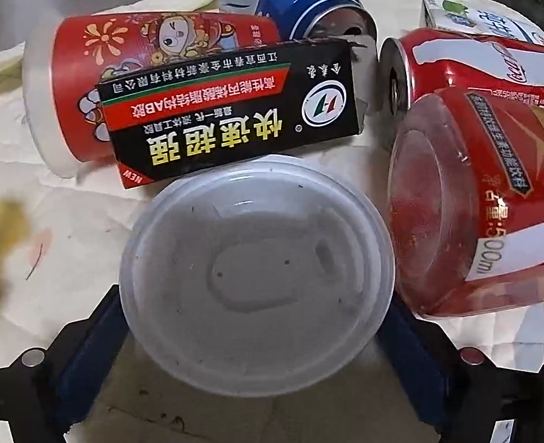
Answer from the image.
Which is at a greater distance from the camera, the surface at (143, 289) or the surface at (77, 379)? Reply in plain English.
Measured from the camera, the farther of the surface at (143, 289) and the surface at (77, 379) is the surface at (143, 289).
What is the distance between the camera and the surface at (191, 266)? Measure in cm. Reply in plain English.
Along the camera's viewing axis, the surface at (191, 266) is 12.4 centimetres out.
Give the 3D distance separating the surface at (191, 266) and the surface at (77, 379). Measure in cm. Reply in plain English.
The vector from the surface at (191, 266) to the surface at (77, 379) has a length of 6.3 centimetres.
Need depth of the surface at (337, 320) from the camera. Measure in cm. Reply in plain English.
From the look of it, the surface at (337, 320) is 10.7 centimetres from the camera.
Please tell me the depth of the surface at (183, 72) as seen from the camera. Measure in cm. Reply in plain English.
The distance between the lens and the surface at (183, 72) is 11.0 centimetres.
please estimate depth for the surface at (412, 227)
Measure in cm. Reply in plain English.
The surface at (412, 227) is at a depth of 10.2 centimetres.
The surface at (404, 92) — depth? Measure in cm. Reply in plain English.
The surface at (404, 92) has a depth from the camera of 11.9 centimetres.
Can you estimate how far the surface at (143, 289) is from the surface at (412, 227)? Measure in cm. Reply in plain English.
Straight-line distance, the surface at (412, 227) to the surface at (143, 289): 9.3 centimetres.
